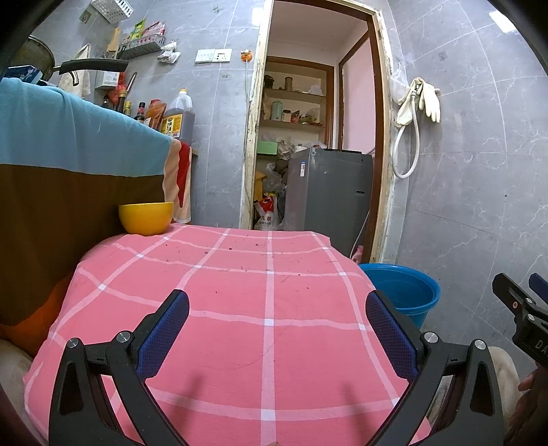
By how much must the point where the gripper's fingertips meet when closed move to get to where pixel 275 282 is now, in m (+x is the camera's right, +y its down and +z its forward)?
(0.001, 0.031, 0.134)

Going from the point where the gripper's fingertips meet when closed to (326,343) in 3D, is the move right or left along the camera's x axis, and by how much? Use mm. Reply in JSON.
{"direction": "right", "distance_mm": 48}

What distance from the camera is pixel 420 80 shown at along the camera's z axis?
631 millimetres

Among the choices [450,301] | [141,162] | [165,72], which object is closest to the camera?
[141,162]

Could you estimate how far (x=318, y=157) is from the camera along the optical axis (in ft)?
4.086

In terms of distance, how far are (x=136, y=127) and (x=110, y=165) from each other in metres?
0.096

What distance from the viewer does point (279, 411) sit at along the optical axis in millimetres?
102

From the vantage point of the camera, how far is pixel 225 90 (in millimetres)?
769

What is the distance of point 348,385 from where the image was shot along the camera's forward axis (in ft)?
0.407

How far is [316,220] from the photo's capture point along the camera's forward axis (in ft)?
4.416

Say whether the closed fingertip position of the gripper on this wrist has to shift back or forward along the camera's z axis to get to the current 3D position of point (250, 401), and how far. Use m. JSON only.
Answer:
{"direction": "back", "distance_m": 0.023}

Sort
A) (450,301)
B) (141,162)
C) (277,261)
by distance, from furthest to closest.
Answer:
(450,301) → (141,162) → (277,261)

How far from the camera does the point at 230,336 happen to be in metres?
0.172

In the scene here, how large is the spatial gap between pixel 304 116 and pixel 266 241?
80.61 inches

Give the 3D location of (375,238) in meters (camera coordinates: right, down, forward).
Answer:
(0.548, 0.037, 1.060)

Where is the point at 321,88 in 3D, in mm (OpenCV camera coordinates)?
(537, -1652, 1982)

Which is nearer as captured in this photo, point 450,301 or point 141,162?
point 141,162

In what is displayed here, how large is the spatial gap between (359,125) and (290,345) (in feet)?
6.050

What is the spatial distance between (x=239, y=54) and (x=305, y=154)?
757 mm

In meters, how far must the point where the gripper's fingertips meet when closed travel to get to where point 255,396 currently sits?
0.083

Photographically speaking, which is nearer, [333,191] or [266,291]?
[266,291]

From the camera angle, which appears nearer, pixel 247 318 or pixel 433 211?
pixel 247 318

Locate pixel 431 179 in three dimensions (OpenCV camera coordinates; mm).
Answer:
(738, -243, 772)

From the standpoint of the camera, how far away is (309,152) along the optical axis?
4.073 ft

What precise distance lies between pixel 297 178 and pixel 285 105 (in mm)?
1144

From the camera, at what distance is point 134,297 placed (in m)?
0.192

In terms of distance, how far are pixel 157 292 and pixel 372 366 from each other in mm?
238
